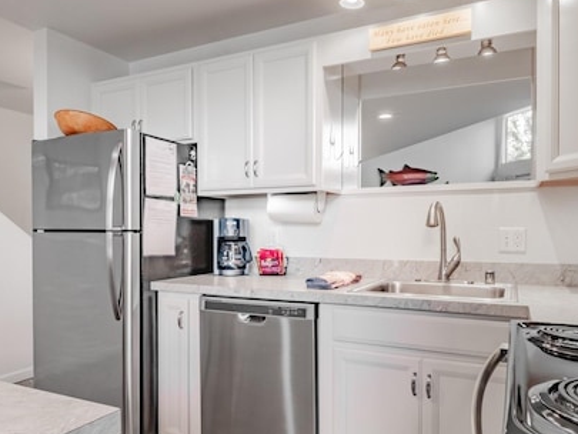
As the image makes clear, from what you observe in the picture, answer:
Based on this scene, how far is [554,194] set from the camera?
86.9 inches

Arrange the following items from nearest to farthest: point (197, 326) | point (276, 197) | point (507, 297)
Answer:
point (507, 297) < point (197, 326) < point (276, 197)

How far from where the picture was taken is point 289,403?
1993mm

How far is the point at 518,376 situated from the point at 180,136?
2287 millimetres

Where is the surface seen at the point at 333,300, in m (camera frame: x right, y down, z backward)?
(0.18, 0.35, -1.94)

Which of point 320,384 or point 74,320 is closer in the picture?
point 320,384

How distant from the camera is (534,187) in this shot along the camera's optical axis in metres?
2.23

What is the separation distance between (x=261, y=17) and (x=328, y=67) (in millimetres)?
542

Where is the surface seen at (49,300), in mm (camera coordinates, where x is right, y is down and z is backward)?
(-1279, 448, -2514)

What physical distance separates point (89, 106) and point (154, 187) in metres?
1.06

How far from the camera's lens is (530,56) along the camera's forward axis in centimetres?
232

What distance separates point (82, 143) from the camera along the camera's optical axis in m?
2.44

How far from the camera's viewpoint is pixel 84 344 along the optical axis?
239 cm

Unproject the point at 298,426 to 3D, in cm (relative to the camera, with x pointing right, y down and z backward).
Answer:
(4, 89, -197)

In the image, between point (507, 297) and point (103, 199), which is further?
point (103, 199)

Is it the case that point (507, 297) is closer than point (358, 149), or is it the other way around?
point (507, 297)

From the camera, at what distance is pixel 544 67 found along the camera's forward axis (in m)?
1.97

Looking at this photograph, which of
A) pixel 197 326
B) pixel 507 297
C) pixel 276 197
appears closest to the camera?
pixel 507 297

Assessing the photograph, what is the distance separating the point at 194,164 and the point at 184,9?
2.69 ft

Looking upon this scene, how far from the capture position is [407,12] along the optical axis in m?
2.50

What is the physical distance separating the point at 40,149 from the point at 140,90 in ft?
2.21

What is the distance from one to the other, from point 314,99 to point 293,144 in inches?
9.7

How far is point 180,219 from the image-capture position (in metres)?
2.59
